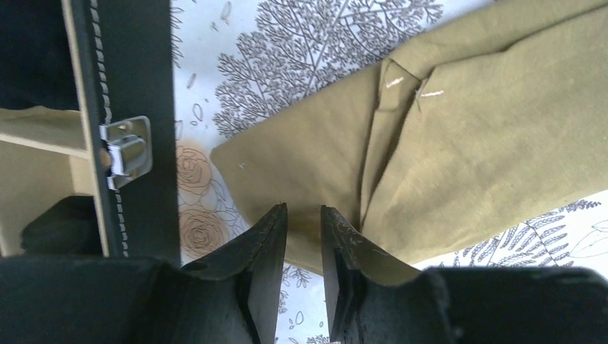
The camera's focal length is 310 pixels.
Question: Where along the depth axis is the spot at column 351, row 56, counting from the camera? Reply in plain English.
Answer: The spot at column 351, row 56 is at a depth of 13.3 centimetres.

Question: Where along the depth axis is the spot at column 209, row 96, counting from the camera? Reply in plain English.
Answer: The spot at column 209, row 96 is at a depth of 15.2 centimetres.

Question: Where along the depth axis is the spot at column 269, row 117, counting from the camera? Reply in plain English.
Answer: The spot at column 269, row 117 is at a depth of 14.9 centimetres.

